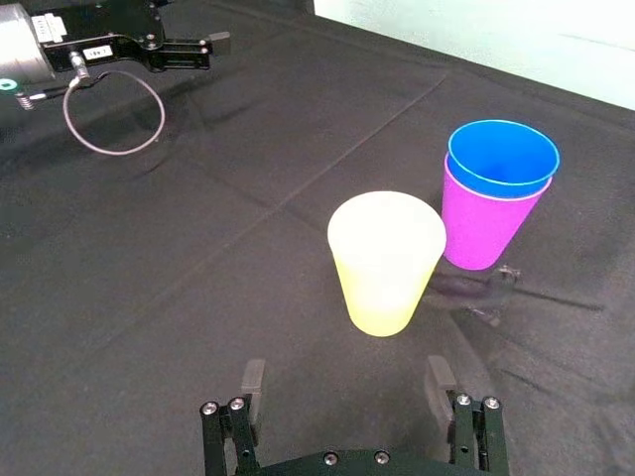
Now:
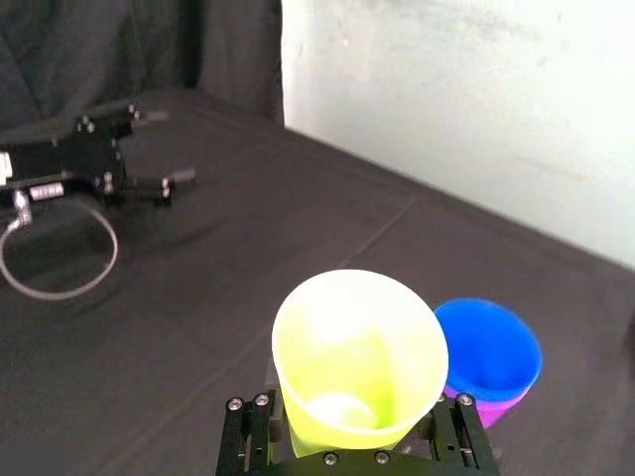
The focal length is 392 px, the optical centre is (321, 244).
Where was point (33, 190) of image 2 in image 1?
[86, 52]
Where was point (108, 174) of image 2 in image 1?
[150, 34]
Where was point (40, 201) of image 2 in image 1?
[93, 63]
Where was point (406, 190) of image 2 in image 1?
[440, 65]
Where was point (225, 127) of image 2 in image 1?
[255, 19]
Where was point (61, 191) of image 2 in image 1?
[110, 53]
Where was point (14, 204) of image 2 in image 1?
[71, 63]
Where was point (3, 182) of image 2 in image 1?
[59, 40]
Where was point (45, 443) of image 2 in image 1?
[121, 267]
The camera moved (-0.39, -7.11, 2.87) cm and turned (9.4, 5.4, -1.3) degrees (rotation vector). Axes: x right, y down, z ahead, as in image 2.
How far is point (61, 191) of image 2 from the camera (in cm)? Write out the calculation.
Same point in image 1: (110, 53)
Lens distortion: small
With the camera's turn undone = (110, 53) rotated by (-9.4, -5.4, 1.3) degrees = (79, 114)
Parallax in y = 114 - 191 = -77 px
Pixels from centre = 114 - 244 = -130 px
Depth = (focal length · move down - pixels from centre · move ahead) / parallax = (392 · (-7.11) - (-130) · 2.87) / (-77) = (-2787.12 - (-373.1)) / (-77) = -2414.02 / (-77) = 31.4 cm
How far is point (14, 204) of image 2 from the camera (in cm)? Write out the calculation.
Same point in image 1: (71, 63)
Lens distortion: small
With the camera's turn undone = (71, 63) rotated by (-9.4, -5.4, 1.3) degrees = (37, 121)
Parallax in y = 121 - 204 = -83 px
Pixels from centre = 121 - 244 = -123 px
Depth = (focal length · move down - pixels from centre · move ahead) / parallax = (392 · (-7.11) - (-123) · 2.87) / (-83) = (-2787.12 - (-353.01)) / (-83) = -2434.11 / (-83) = 29.3 cm
